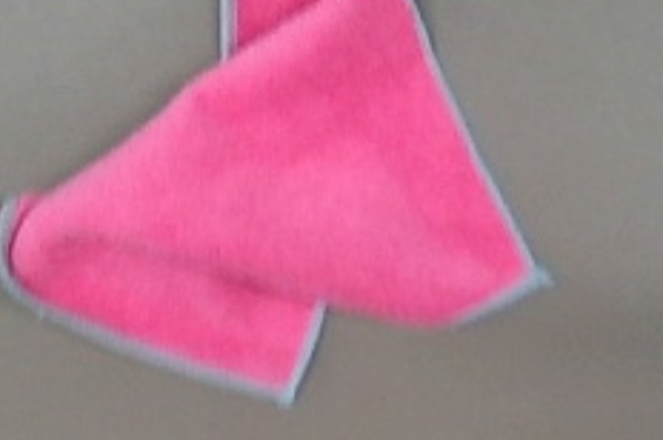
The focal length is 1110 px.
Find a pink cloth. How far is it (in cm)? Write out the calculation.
Location: (307, 181)
Opposite edges: (10, 287), (444, 83)
Apparent size = sqrt((444 - 10)**2 + (287 - 83)**2) = 480 px
Physical size ~ 21.5 cm
Distance from the camera = focal length * physical size / apparent size = 1110 * 21.5 / 480 = 49.7 cm
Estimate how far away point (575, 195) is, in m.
0.500
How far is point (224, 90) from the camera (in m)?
0.474
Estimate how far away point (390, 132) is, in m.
0.491
